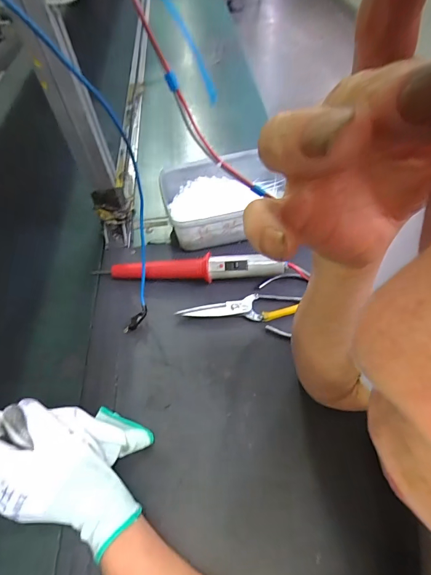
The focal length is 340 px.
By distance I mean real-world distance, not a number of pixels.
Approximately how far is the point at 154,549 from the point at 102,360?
0.220 metres

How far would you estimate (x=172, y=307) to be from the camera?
1.608 ft

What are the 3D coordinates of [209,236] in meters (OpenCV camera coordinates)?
(-0.010, -0.077, 0.517)

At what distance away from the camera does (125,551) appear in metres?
0.279

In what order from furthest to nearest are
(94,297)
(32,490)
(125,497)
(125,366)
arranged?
(94,297), (125,366), (125,497), (32,490)

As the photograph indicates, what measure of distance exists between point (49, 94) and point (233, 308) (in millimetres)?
347

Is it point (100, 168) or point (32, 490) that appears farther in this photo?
point (100, 168)

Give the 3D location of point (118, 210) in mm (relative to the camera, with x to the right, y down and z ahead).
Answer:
(-153, -121, 542)

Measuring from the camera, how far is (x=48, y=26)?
1.228ft

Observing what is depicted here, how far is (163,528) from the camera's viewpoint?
0.329m

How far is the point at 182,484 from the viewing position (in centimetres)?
34.9

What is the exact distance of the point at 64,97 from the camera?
0.413 meters

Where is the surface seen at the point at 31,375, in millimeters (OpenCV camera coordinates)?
(-232, 111, 432)

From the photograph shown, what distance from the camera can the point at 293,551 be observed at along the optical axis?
1.034 feet

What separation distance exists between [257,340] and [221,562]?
0.230 meters

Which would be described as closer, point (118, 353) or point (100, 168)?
point (118, 353)

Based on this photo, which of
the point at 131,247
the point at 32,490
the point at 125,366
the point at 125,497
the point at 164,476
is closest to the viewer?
the point at 32,490

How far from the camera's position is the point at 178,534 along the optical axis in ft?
1.071

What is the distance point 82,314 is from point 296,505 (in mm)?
351

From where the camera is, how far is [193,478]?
352 mm

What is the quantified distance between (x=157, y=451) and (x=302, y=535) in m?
0.161

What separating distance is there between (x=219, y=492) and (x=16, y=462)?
19.1 centimetres

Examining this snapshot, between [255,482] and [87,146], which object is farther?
[87,146]
